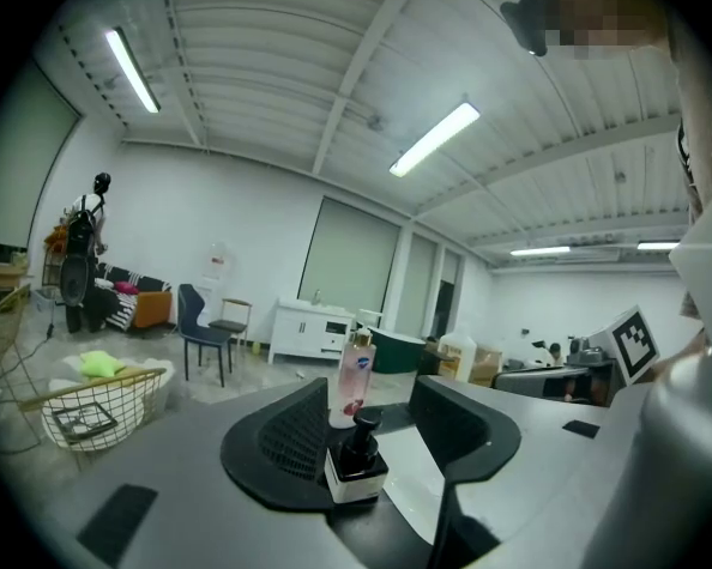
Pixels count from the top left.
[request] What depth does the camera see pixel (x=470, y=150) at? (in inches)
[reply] 62.3in
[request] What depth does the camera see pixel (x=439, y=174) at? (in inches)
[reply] 85.5in
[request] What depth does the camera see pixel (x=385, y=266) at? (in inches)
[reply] 131.2in
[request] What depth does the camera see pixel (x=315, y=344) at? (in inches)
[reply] 89.6in
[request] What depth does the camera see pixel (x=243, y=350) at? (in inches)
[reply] 86.5in
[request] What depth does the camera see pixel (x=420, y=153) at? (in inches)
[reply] 61.3in
